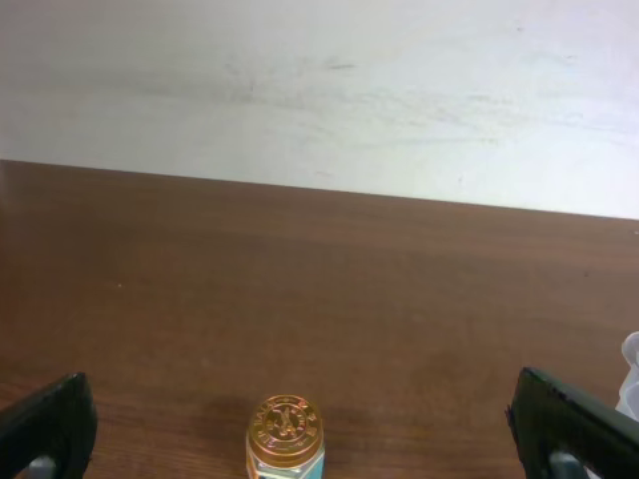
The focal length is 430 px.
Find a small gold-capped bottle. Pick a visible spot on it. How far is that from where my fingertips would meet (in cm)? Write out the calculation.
Where the fingertips would meet: pixel (304, 393), depth ≈ 9.5 cm
Small gold-capped bottle: pixel (282, 437), depth ≈ 22.0 cm
Ahead = object depth - fingertip depth = 22.0 - 9.5 = 12.5 cm
Right of the fingertips ≈ -1.2 cm
Down from the fingertips ≈ 6.7 cm
Straight-line distance = √(ahead² + right² + down²) = √(12.5² + (-1.2)² + 6.7²) = 14.2 cm
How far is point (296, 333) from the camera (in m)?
0.36
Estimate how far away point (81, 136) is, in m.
0.65
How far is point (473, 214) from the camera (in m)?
0.59
